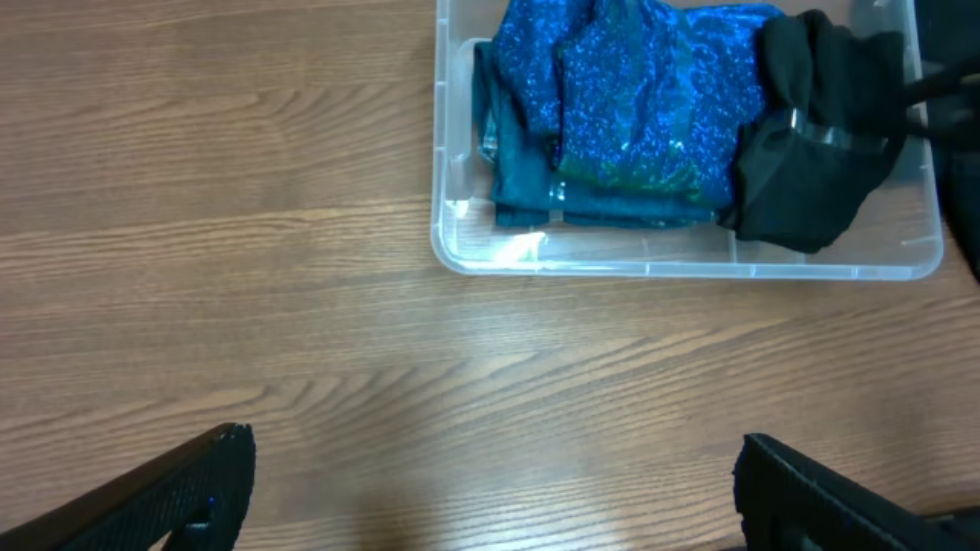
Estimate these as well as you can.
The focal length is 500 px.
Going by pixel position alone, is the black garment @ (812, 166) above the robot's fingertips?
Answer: Yes.
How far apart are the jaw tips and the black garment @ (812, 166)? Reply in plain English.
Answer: The black garment @ (812, 166) sits 0.416 m from the gripper's fingertips.
